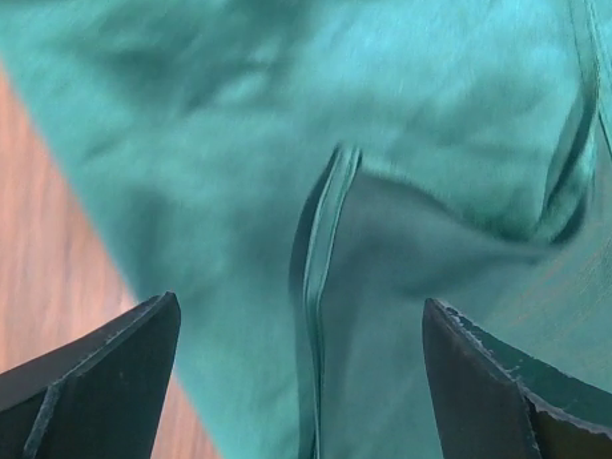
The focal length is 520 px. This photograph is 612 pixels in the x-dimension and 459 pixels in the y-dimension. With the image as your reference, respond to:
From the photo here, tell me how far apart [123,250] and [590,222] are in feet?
0.591

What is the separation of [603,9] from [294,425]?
19.8 centimetres

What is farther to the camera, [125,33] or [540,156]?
[540,156]

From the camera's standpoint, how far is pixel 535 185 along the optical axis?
7.68 inches

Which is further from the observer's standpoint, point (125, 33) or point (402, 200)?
point (402, 200)

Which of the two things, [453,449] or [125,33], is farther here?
[125,33]

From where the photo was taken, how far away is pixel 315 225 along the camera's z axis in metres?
0.192

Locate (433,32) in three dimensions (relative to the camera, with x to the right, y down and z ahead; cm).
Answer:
(4.4, -6.9, 17.8)

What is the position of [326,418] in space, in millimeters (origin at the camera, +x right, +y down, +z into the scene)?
(9, 76, 209)

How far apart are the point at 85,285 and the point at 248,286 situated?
0.059m

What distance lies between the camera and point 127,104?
17.7cm

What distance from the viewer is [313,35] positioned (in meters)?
0.175

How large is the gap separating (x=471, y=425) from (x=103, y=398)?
0.231 ft

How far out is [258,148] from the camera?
18.4 cm

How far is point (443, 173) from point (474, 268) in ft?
0.131

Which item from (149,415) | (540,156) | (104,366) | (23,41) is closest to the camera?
(104,366)

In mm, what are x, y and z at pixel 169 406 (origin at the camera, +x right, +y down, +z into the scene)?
(-54, 70, 207)

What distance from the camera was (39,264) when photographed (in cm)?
18.9

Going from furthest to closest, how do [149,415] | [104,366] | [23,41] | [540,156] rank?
[540,156], [23,41], [149,415], [104,366]

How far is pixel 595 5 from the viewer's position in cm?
18.1

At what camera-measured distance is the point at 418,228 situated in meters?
0.195

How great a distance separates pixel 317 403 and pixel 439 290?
6.6cm

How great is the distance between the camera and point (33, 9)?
0.550ft
